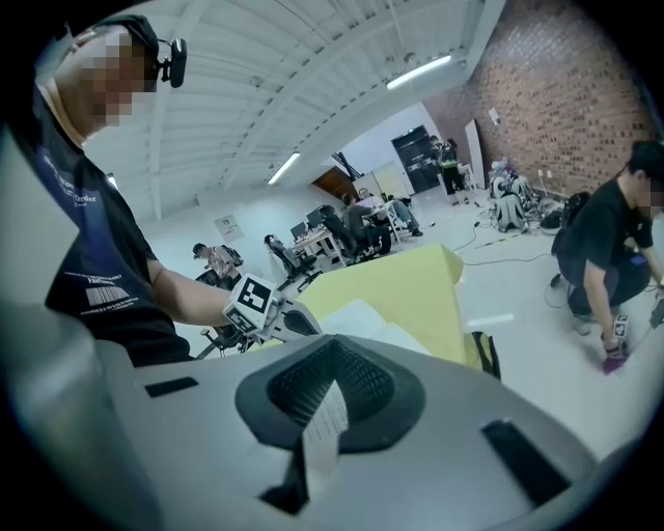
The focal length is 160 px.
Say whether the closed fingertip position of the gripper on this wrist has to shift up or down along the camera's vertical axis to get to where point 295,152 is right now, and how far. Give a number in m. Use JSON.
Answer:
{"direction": "up", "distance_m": 2.331}

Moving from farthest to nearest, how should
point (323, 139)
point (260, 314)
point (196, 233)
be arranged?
point (323, 139)
point (196, 233)
point (260, 314)

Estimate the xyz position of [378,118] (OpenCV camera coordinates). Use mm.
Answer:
(1042, -3331, 2852)

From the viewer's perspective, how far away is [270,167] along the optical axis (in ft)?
9.74

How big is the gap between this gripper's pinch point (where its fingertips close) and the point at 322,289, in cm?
57.0

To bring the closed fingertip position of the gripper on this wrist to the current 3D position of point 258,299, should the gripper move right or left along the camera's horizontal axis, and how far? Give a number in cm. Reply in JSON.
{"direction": "left", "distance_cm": 12.3}

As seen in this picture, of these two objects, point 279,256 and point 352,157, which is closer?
point 279,256

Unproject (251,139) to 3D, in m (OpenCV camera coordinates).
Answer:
(-1.386, -2.045, 2.070)

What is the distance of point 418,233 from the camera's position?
2518 mm

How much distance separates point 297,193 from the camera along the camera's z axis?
5021mm

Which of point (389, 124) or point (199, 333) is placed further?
point (389, 124)

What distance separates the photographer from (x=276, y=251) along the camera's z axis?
2.75 meters

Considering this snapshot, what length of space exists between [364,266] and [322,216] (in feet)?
5.56

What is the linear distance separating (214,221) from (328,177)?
13.106 ft

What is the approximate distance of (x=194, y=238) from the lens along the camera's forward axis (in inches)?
102.66

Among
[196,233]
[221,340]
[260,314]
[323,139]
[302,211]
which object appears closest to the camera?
[260,314]

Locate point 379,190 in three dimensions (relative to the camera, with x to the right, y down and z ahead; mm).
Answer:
(1712, -2648, 5487)

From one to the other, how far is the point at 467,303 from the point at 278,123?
3.70m

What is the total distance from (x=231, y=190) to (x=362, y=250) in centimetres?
361.7

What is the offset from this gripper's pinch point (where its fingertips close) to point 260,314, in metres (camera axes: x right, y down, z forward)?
(-0.115, 0.038, 0.133)

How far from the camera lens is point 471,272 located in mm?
1227

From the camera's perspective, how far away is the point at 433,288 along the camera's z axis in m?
0.33

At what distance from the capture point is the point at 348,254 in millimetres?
2227

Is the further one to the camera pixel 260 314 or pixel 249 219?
pixel 249 219

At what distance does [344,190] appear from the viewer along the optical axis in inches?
214.71

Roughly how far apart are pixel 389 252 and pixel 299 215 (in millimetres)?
3451

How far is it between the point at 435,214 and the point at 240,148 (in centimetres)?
420.7
